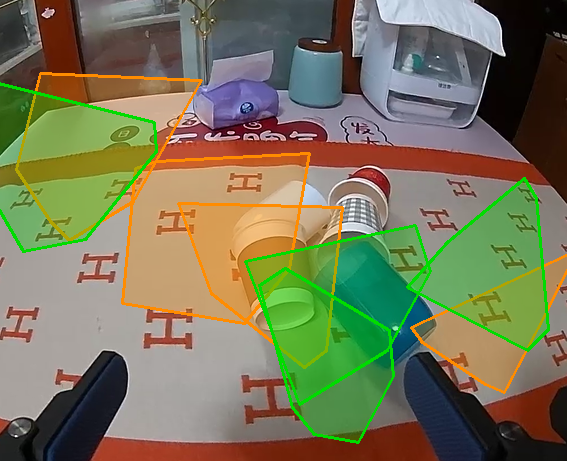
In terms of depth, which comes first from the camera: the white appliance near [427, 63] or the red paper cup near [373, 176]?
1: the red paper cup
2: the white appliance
1
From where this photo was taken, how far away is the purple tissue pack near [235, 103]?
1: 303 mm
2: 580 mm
2
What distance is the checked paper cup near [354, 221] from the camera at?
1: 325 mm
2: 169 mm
1
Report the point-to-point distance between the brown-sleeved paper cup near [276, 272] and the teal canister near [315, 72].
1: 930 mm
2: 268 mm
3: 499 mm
3
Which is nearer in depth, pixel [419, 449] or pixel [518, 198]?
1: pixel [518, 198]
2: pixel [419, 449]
2
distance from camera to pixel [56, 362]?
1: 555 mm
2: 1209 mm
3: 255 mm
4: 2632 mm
3
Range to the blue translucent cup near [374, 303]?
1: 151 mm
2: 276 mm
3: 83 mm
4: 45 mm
2
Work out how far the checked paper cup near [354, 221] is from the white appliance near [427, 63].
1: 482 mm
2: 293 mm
1
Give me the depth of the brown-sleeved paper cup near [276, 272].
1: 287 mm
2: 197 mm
1
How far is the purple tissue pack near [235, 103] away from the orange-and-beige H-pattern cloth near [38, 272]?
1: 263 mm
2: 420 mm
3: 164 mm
2
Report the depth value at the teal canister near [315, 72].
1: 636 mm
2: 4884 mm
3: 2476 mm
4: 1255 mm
1
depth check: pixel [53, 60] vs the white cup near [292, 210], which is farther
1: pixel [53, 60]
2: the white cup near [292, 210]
1
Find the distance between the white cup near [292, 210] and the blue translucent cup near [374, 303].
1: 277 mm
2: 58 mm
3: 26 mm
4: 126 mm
4
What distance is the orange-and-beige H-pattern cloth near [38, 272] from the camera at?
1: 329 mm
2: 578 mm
1
